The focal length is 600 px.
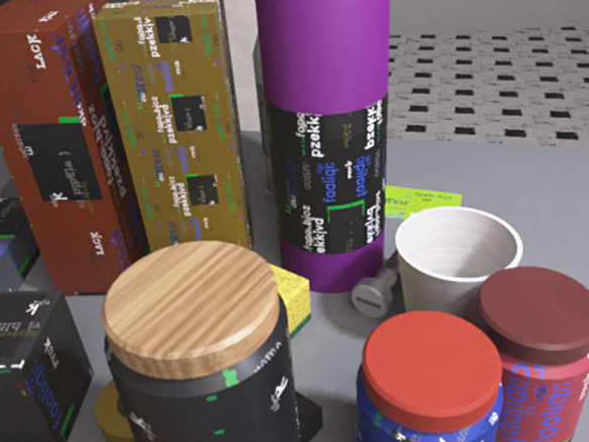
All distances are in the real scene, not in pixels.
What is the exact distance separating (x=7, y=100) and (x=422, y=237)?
0.293 m

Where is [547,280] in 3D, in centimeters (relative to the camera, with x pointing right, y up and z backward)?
(14.2, -3.3, -33.0)

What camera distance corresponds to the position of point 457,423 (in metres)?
0.259

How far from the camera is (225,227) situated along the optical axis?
1.494ft

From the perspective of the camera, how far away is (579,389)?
309mm

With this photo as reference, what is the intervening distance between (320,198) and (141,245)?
0.592 feet

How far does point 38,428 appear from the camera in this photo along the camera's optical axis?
35.8 centimetres

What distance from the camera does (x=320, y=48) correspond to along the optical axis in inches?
14.33

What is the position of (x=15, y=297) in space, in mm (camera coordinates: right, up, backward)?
(-171, -47, -377)

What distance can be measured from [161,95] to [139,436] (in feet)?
0.718

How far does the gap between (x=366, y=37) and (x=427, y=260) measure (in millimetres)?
165

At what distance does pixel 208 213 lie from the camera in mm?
448

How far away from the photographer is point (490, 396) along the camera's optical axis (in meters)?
0.262

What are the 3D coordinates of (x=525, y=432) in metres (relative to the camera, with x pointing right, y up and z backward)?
(0.127, -0.117, -0.325)

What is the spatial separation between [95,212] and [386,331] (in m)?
0.251

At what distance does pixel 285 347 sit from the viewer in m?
0.262

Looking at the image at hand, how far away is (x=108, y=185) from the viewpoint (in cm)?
45.0

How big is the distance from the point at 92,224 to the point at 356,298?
8.08 inches
